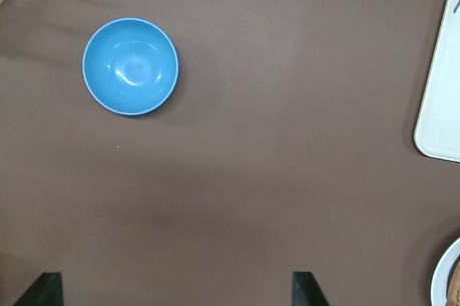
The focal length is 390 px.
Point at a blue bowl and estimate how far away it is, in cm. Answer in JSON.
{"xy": [130, 59], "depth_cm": 57.3}
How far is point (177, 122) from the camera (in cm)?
59.7
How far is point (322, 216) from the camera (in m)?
0.607
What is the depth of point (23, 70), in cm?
59.4
